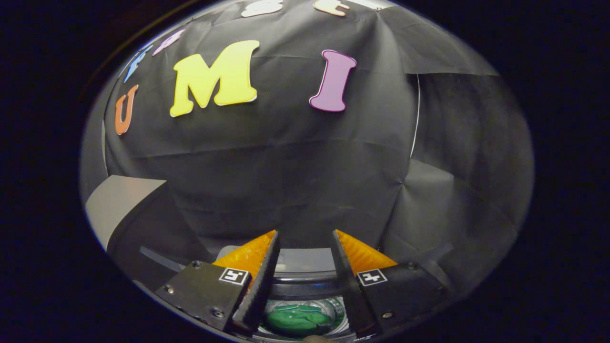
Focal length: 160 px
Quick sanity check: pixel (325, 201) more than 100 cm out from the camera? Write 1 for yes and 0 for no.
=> 0
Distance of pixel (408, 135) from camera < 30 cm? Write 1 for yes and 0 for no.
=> 0
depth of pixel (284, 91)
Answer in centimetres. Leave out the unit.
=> 37.0
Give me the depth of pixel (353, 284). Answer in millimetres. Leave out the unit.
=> 63
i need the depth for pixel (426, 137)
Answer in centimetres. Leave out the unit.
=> 44.3
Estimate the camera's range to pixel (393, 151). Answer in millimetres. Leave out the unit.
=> 496
